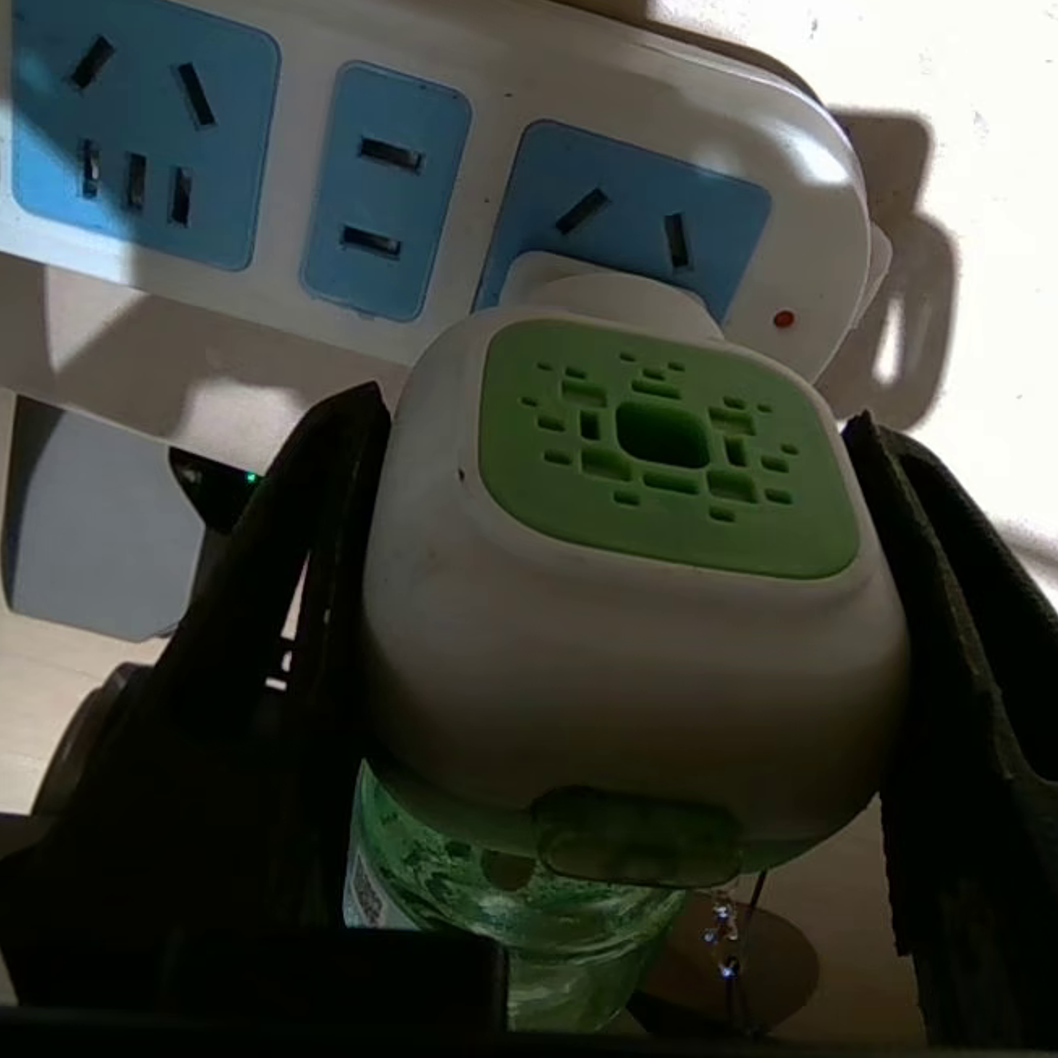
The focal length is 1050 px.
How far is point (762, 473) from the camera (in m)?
0.092
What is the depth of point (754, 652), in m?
0.081
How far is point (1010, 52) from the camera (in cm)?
15.2
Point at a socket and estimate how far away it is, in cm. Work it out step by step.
Pixel: (146, 80)
Endpoints: (13, 81), (266, 155)
Apparent span = √((266 - 13)² + (155 - 81)²) = 264 px
Real span ≈ 3.6 cm
Distance = focal length · real span / apparent span = 1050 · 3.6 / 264 = 14.3 cm
